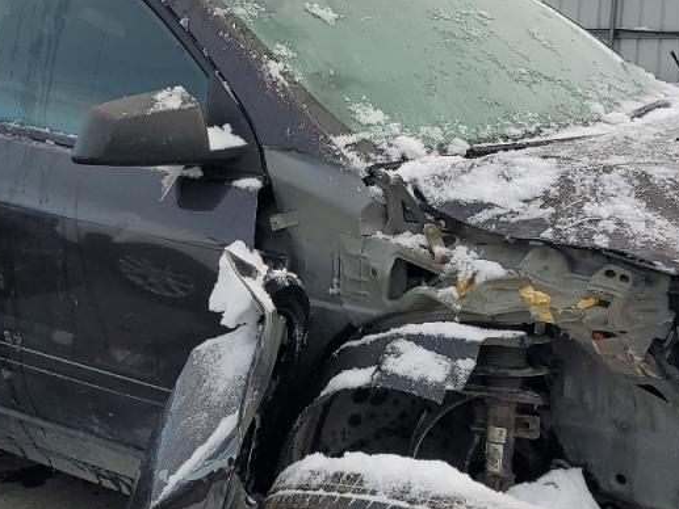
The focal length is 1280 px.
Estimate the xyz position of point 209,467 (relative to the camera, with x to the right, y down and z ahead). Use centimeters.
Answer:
(-26, 43, 253)

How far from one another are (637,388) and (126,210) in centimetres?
126

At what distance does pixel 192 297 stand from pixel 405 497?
2.68 feet

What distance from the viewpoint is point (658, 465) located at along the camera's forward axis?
104 inches

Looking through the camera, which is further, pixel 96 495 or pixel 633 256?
pixel 96 495

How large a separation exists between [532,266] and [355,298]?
1.37 ft

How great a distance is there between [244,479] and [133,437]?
1.78 ft

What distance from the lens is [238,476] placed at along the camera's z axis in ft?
8.47

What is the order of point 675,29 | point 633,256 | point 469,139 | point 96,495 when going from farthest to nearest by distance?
point 675,29 > point 96,495 > point 469,139 > point 633,256

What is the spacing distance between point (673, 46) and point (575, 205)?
1693 cm

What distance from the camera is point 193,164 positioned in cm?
289

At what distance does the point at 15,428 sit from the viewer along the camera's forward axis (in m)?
3.46

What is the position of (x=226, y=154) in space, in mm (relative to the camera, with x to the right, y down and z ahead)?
(-255, -225, 2886)

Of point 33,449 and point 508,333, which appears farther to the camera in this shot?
point 33,449

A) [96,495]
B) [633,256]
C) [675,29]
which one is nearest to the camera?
[633,256]

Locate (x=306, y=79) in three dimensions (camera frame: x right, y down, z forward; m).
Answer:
(-0.08, -0.41, 2.99)

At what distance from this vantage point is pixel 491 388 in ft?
8.46

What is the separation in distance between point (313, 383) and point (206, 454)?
0.32 m

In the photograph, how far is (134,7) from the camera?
10.4 feet

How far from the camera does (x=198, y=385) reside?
267 cm

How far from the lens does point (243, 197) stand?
288cm

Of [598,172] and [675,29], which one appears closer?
[598,172]

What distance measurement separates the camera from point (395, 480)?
242 cm
